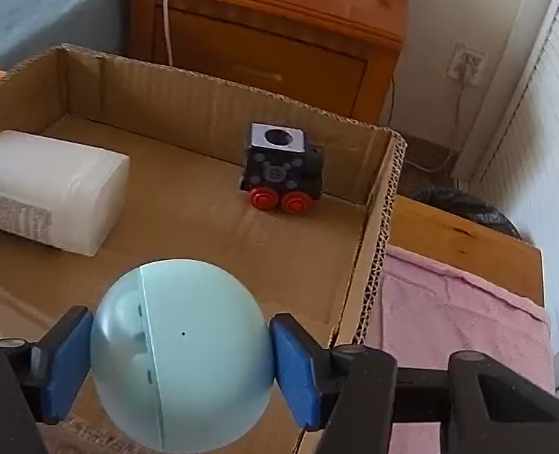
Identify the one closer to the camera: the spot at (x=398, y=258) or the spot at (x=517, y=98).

The spot at (x=398, y=258).

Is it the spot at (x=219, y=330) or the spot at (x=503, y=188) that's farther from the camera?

The spot at (x=503, y=188).

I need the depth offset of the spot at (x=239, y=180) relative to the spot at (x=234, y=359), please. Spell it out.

Ten inches.

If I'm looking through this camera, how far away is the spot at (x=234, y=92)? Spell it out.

Thirteen inches.

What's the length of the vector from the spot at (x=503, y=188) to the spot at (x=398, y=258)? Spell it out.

Thirty-five inches.

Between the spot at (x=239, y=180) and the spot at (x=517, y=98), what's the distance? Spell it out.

Forty inches.

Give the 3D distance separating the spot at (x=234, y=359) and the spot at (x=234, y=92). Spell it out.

Ten inches.

